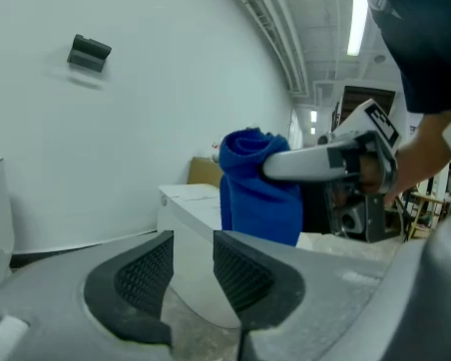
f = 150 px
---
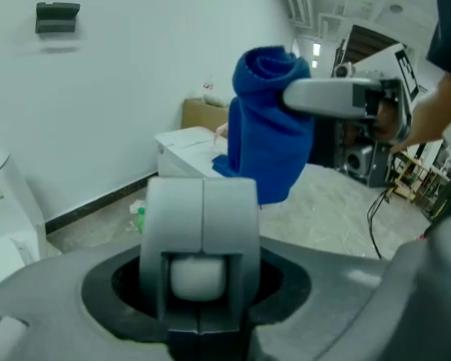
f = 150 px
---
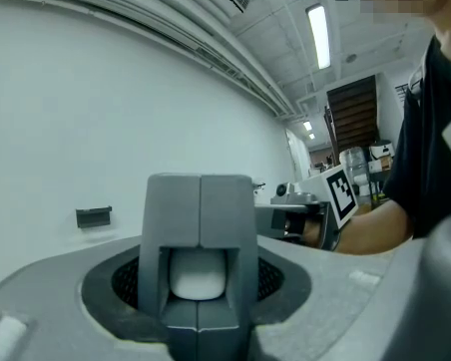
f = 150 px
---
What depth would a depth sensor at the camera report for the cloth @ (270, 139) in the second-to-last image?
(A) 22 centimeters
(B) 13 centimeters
(B) 13 centimeters
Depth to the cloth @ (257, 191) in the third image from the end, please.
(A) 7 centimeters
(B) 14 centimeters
(B) 14 centimeters
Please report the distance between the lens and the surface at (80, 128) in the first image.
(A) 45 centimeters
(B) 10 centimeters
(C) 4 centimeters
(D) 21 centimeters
(A) 45 centimeters
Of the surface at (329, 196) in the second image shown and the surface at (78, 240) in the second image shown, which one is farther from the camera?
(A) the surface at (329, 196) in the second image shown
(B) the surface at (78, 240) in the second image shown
(A) the surface at (329, 196) in the second image shown
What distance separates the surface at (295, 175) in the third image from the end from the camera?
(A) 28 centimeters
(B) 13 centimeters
(B) 13 centimeters
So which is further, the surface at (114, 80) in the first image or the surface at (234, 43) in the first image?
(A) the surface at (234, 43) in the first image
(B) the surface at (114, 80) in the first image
(A) the surface at (234, 43) in the first image
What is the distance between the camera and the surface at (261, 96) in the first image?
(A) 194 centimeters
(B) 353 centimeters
(A) 194 centimeters
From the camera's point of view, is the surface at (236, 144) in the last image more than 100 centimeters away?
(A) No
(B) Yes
(B) Yes
